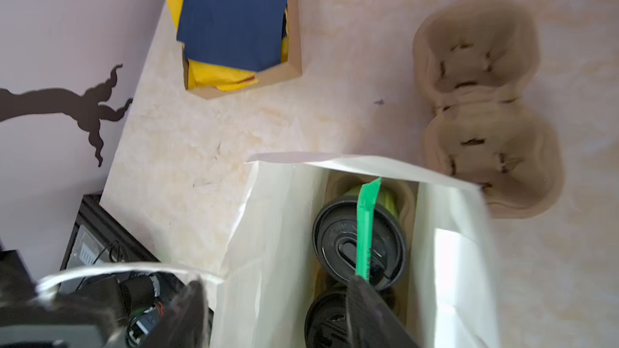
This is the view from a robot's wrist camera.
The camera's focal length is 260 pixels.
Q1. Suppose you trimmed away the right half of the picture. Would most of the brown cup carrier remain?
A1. No

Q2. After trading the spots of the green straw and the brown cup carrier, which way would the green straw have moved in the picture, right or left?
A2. Right

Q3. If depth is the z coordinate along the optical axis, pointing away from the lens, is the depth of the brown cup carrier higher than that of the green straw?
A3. Yes

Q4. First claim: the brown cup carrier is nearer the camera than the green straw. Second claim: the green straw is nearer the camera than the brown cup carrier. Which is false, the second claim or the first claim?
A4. The first claim

